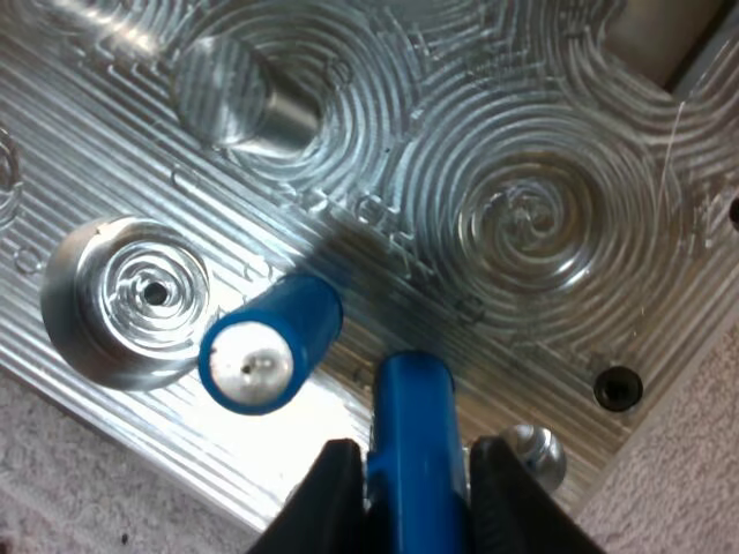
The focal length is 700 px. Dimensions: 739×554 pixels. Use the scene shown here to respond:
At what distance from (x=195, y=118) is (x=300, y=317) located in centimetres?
3.7

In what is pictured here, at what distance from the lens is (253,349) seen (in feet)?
0.373

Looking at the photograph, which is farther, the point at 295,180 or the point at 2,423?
the point at 2,423

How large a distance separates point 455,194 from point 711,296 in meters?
0.060

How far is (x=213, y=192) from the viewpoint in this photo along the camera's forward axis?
0.513 ft

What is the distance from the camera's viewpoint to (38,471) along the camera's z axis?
232 millimetres

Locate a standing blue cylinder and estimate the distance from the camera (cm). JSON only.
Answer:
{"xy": [276, 345], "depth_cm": 11.3}

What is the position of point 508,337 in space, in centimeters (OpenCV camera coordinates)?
(2.9, 1.1, 15.8)

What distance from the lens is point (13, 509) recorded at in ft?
0.768

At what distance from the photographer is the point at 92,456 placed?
23.0 cm

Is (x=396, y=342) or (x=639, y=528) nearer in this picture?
(x=396, y=342)

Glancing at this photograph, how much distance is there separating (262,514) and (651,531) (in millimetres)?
128

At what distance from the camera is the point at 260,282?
15.9 centimetres

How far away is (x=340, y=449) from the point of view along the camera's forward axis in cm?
10.4

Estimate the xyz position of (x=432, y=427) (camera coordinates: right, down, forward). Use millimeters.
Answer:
(10, 25, 124)

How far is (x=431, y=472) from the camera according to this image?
110 millimetres

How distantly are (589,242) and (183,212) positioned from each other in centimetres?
9.0
